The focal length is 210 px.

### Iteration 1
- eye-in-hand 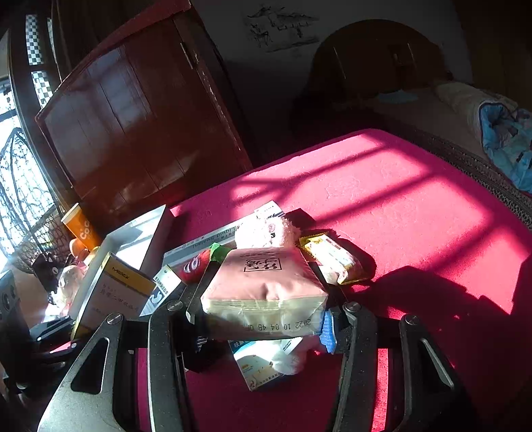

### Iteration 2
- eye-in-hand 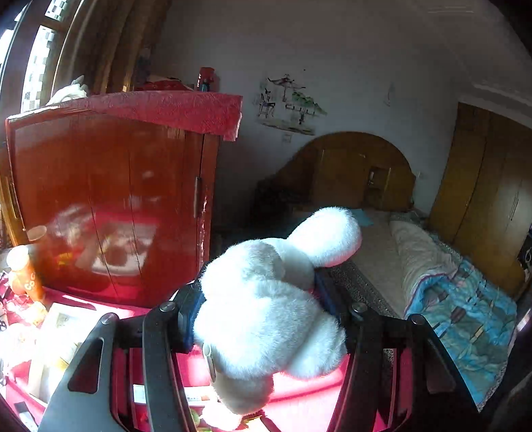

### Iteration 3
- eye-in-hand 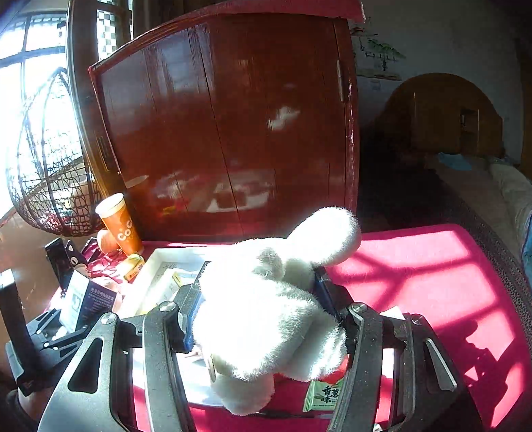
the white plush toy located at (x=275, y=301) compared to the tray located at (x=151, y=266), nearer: The white plush toy.
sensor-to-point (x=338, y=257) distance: 11.0 cm.
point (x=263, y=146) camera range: 38.0 cm.
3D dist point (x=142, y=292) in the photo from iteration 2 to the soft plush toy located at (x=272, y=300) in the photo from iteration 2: 52.2 cm.
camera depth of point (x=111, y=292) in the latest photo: 19.9 cm.
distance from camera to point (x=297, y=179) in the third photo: 41.0 cm.
